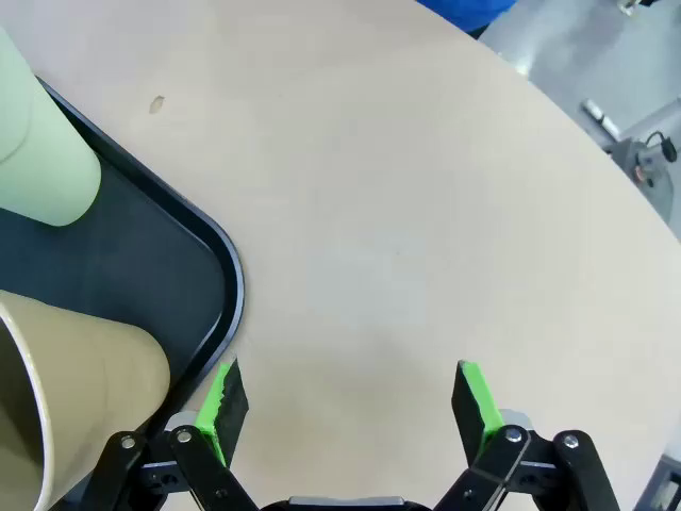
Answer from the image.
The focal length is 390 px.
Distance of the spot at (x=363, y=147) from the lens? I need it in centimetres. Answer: Its depth is about 27.1 cm.
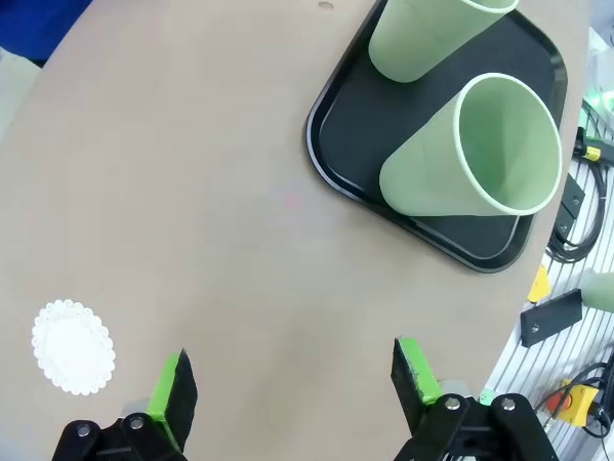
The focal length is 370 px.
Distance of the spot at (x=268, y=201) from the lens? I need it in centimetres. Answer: Its depth is about 32.4 cm.
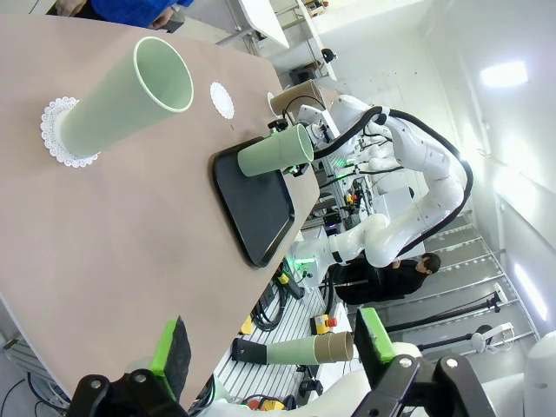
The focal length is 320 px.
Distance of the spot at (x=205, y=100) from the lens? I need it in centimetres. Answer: Its depth is about 66.3 cm.
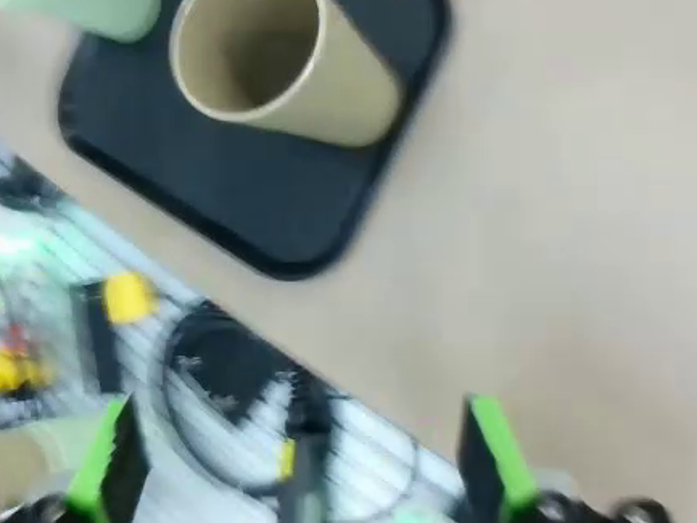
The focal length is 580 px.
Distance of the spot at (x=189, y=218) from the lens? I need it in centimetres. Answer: Its depth is about 46.2 cm.
